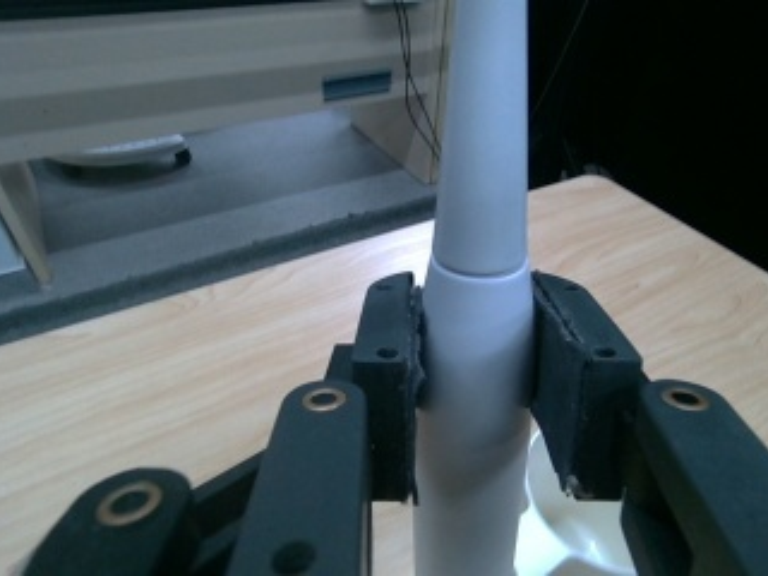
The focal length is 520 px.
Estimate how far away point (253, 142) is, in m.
1.96
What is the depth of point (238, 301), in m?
0.44
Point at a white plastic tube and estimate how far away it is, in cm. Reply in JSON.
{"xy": [478, 306], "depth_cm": 9.0}
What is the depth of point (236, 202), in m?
1.64
